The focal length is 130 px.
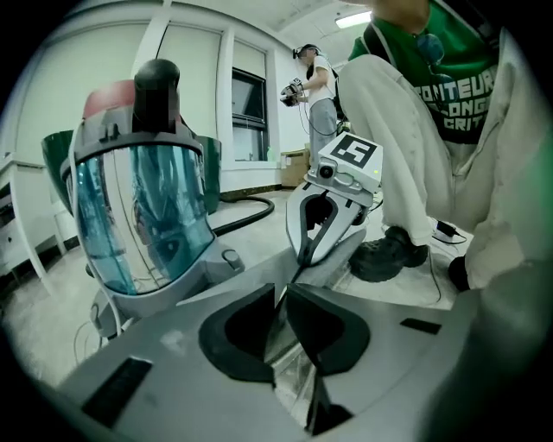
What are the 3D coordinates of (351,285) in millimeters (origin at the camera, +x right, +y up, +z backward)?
(171, -155, -270)

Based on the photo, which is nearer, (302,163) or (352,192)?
(352,192)

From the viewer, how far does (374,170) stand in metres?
0.14

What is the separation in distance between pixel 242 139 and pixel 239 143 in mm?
90

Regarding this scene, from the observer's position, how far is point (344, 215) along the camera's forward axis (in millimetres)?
151

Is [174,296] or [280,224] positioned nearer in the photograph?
[174,296]

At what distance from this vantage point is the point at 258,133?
76.23 inches

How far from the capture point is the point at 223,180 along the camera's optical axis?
1.39 m

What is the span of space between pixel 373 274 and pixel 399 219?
15.4 cm

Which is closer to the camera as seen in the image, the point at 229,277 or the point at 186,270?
the point at 186,270

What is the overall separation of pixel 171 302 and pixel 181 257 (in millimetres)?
83

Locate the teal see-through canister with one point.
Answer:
(143,216)

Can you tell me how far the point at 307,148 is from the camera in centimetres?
156.1

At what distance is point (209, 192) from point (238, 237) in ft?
1.80

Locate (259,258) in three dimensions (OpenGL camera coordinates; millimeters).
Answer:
(-62, -121, -403)

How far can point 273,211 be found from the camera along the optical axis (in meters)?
0.89

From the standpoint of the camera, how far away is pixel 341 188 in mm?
166

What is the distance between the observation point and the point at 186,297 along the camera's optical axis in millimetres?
190
